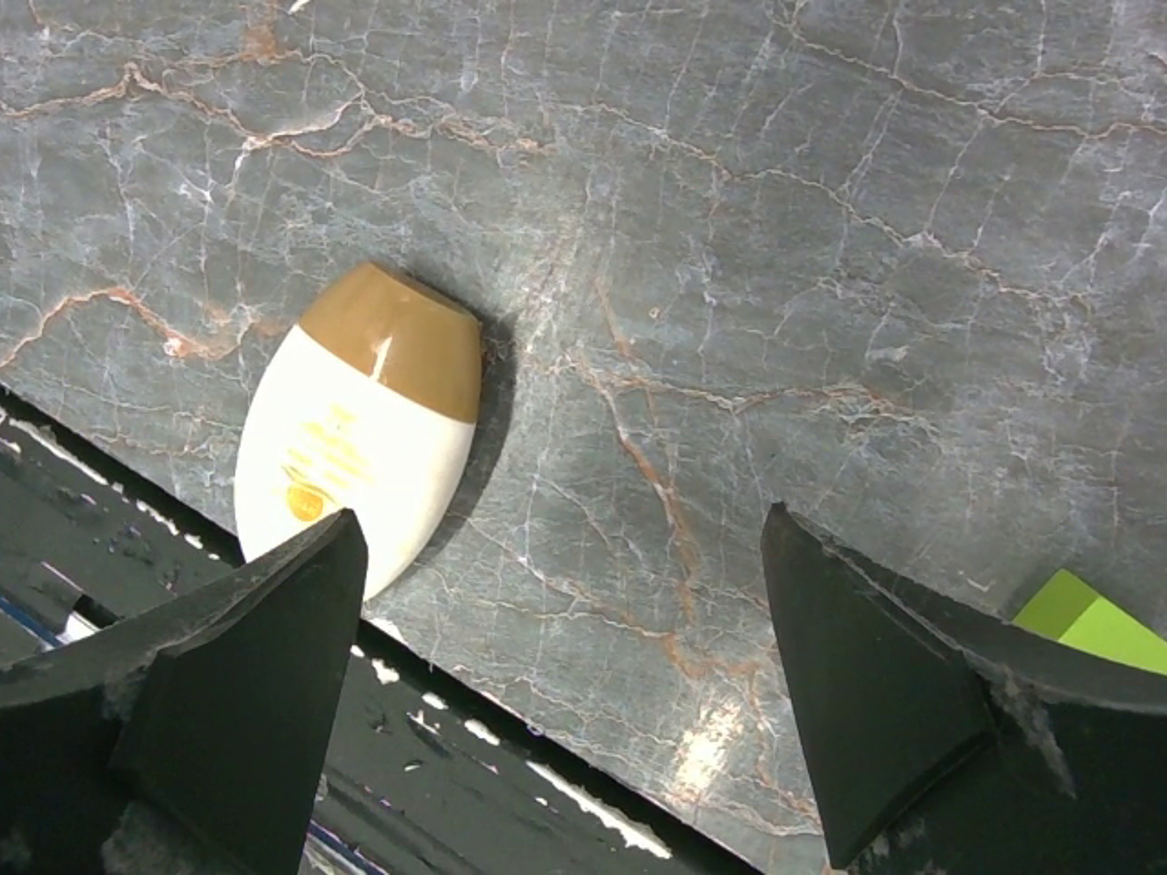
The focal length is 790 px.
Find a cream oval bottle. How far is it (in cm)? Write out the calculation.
Pixel: (361, 418)
Edge pixels: (254, 394), (466, 462)
Span in the image = √((466 - 254)² + (462 - 394)²) = 223 px
Physical span ≈ 6.1 cm
Depth = focal length · physical span / span in the image = 790 · 6.1 / 223 = 21.6 cm
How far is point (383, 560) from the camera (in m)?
0.21
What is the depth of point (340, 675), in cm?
13.2
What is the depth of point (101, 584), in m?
0.26
